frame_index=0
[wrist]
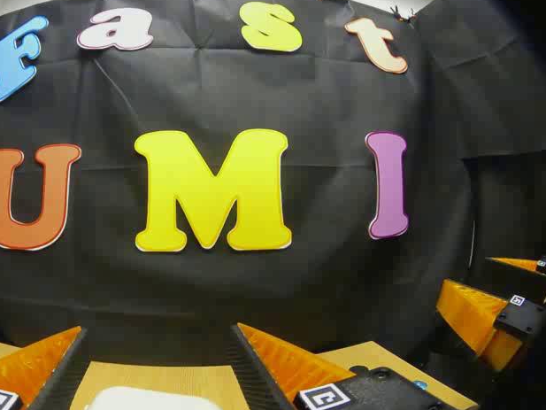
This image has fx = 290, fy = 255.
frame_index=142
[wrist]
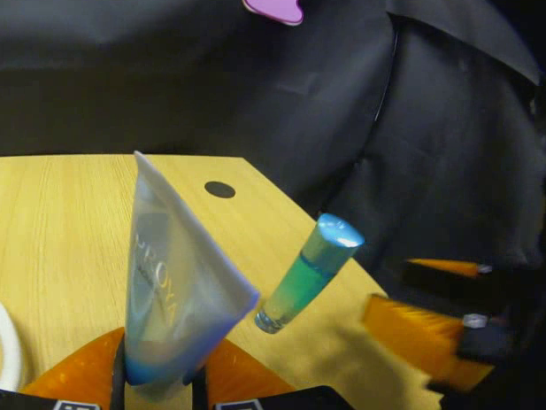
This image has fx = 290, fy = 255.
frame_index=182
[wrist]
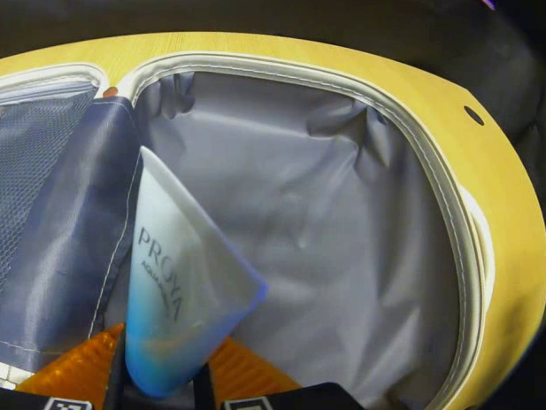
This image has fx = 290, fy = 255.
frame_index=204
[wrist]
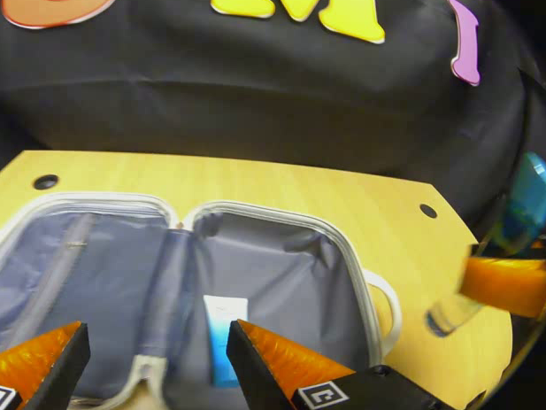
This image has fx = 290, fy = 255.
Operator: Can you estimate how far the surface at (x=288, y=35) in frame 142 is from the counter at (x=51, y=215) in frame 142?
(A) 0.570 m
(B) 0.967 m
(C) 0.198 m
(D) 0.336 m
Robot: (A) 0.570 m
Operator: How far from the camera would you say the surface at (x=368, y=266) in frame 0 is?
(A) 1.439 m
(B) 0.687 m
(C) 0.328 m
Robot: (B) 0.687 m
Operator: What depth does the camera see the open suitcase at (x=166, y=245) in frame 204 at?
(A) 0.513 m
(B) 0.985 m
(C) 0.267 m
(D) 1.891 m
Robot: (C) 0.267 m
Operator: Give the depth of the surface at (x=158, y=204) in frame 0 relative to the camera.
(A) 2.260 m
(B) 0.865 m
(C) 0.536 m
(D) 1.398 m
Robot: (C) 0.536 m
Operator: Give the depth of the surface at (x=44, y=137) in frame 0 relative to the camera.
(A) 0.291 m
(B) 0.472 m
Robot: (B) 0.472 m
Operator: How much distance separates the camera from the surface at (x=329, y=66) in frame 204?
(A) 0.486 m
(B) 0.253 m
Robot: (A) 0.486 m
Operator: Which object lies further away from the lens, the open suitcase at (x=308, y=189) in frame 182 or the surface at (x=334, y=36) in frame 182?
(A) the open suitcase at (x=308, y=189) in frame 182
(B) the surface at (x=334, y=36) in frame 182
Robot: (B) the surface at (x=334, y=36) in frame 182
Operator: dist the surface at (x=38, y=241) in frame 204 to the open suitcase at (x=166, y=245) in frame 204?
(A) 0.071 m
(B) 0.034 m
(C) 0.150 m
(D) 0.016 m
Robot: (C) 0.150 m
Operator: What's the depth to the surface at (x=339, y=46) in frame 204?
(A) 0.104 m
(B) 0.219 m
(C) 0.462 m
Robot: (C) 0.462 m
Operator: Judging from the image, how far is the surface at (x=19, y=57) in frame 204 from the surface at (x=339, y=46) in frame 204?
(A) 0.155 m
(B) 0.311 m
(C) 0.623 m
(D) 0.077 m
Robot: (C) 0.623 m
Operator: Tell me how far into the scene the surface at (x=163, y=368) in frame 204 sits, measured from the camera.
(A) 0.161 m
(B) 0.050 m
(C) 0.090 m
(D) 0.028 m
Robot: (A) 0.161 m
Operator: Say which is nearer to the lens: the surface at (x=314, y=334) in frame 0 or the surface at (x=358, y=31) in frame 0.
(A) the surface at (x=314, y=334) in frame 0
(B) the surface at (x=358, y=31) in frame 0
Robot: (A) the surface at (x=314, y=334) in frame 0
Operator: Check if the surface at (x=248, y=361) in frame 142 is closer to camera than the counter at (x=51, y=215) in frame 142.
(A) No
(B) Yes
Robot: (B) Yes
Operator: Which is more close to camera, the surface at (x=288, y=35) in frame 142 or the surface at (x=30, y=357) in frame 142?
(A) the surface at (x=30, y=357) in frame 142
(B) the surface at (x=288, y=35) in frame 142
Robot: (A) the surface at (x=30, y=357) in frame 142
